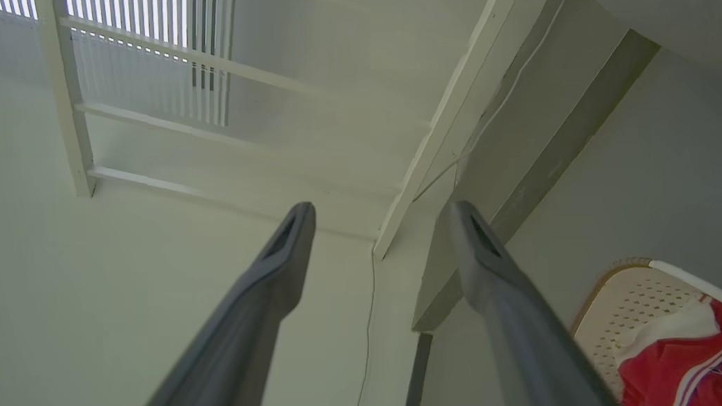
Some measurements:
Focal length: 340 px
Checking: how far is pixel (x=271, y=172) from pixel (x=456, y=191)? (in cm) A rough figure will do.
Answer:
about 54 cm
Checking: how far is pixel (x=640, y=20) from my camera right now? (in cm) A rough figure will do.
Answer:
about 28 cm
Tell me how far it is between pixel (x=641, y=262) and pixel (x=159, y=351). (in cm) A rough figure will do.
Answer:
about 108 cm
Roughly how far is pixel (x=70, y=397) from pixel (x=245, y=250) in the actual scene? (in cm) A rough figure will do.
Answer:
about 57 cm
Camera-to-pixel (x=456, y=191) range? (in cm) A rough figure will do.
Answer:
about 96 cm
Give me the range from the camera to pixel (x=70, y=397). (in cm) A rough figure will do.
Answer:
about 89 cm
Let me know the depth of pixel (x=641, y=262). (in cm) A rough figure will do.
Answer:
about 35 cm
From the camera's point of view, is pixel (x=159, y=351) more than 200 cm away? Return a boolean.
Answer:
false
